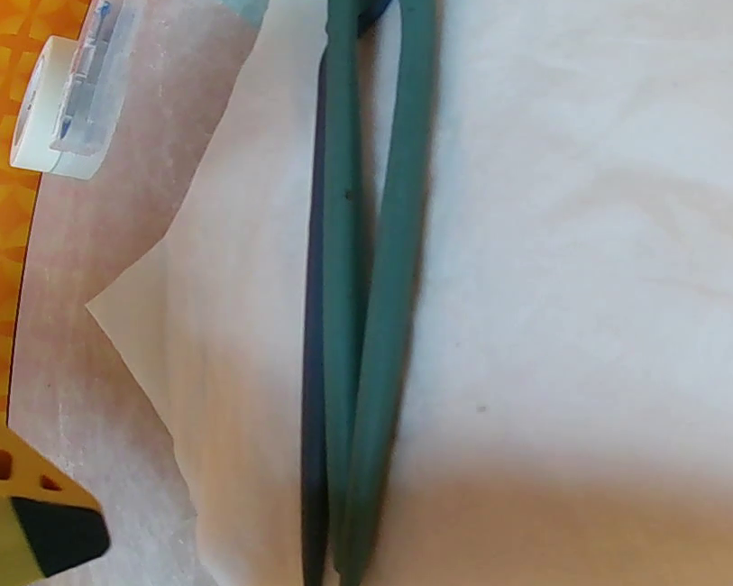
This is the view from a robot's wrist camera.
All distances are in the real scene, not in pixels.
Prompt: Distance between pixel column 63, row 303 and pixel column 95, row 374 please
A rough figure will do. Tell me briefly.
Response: Close to 0.10 m.

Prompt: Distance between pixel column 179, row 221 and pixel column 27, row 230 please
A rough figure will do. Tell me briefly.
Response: Close to 0.44 m.

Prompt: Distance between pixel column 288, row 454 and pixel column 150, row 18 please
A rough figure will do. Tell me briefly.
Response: Close to 0.28 m.

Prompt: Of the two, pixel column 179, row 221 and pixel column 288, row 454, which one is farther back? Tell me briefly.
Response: Probably pixel column 179, row 221.

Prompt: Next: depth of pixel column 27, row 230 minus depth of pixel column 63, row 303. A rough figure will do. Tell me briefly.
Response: Around 0.20 m deeper.

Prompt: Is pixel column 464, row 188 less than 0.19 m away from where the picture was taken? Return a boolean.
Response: True

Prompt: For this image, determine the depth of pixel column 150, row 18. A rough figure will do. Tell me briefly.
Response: Somewhere near 0.30 m.

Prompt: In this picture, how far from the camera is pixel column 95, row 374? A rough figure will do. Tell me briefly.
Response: About 0.26 m.

